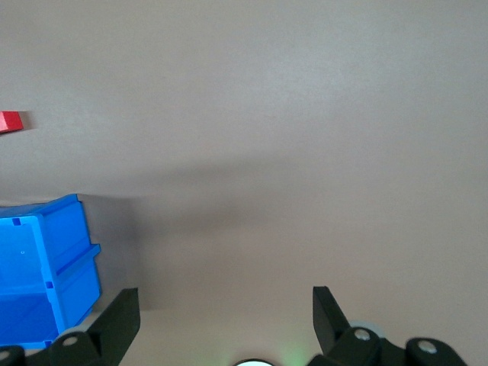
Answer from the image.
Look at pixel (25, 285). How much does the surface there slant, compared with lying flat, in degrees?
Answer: 0°
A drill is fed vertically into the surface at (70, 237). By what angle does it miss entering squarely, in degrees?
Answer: 86°
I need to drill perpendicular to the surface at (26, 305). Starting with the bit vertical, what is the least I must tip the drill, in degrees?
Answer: 83°
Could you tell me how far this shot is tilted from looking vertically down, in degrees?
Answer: 13°
